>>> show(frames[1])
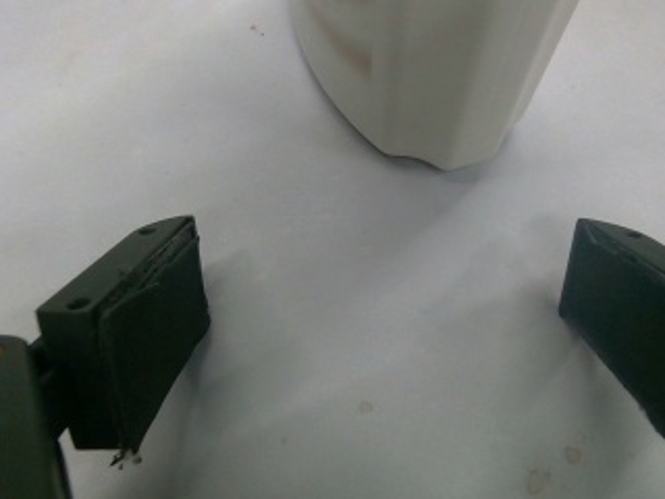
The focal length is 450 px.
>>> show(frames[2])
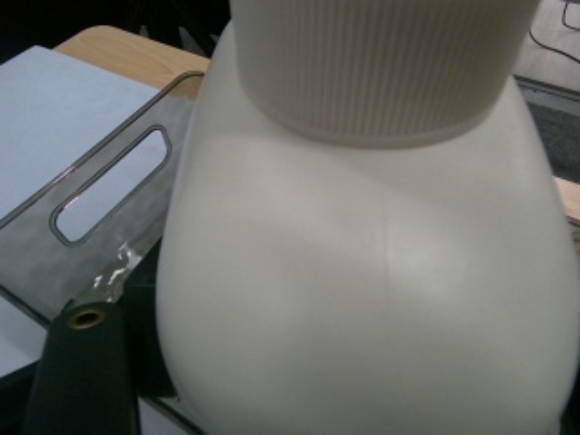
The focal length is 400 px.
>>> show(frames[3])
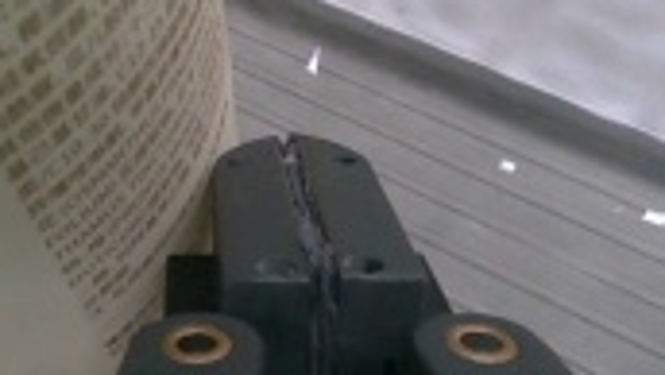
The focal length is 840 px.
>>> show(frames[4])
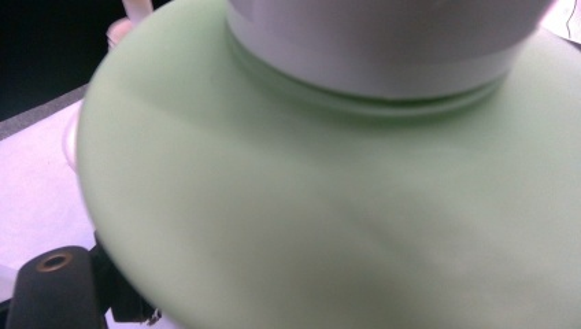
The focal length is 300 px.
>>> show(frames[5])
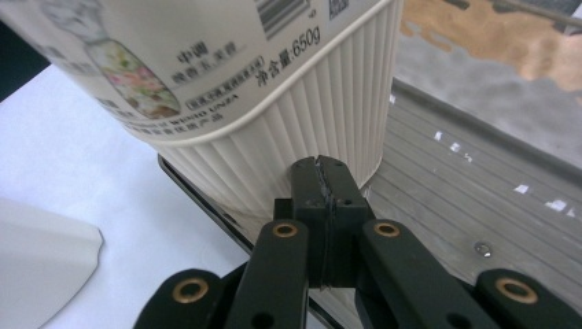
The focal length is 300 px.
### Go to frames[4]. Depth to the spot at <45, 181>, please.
Roughly 0.318 meters

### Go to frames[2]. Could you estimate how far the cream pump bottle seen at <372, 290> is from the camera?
Roughly 0.059 meters

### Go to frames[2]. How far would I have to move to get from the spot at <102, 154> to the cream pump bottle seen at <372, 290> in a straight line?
Roughly 0.191 meters

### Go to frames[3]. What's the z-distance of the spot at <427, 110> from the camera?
Roughly 0.206 meters

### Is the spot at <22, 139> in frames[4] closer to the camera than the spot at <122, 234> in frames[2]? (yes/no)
No

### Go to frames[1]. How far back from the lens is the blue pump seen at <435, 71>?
Roughly 0.086 meters

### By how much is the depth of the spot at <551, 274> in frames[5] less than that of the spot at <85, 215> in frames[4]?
0.152 meters

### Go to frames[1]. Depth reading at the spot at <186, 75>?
Roughly 0.132 meters

